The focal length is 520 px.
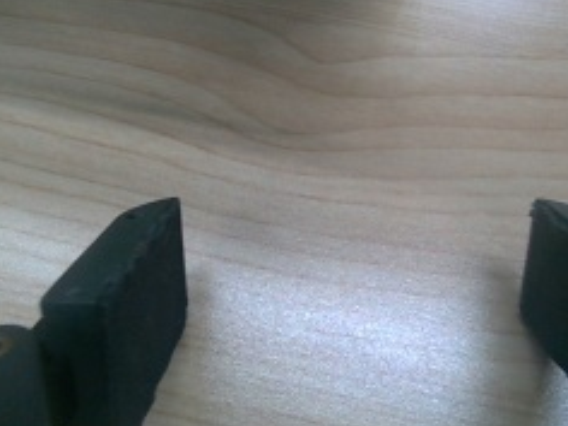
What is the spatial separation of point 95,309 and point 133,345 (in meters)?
0.011

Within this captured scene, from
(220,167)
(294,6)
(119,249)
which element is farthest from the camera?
(294,6)

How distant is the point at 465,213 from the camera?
0.371 feet

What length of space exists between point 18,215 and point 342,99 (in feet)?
0.263

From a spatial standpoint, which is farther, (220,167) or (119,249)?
(220,167)

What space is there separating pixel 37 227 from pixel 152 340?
5.5 cm

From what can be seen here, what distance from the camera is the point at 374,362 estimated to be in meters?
0.098

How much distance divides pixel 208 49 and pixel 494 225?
0.283 feet

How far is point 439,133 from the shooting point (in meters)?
0.124

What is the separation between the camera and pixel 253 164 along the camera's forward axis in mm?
122

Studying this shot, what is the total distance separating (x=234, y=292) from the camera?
0.107 meters

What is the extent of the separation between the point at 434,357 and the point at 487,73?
0.250 feet

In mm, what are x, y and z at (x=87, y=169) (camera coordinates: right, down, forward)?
(-45, -10, 124)

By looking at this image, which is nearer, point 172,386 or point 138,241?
point 138,241

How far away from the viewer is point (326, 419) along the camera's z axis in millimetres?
94

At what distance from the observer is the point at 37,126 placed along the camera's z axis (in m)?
0.131

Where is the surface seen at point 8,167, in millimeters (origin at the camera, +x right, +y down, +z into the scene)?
(-65, -11, 125)

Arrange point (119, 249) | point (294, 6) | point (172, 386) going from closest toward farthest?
point (119, 249)
point (172, 386)
point (294, 6)

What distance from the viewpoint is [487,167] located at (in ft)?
0.389

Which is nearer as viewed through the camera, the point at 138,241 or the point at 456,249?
the point at 138,241

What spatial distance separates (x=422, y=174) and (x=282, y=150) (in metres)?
0.033

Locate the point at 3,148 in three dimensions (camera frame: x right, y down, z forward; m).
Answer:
(-0.067, -0.016, 0.128)

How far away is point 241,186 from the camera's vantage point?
11.9 cm
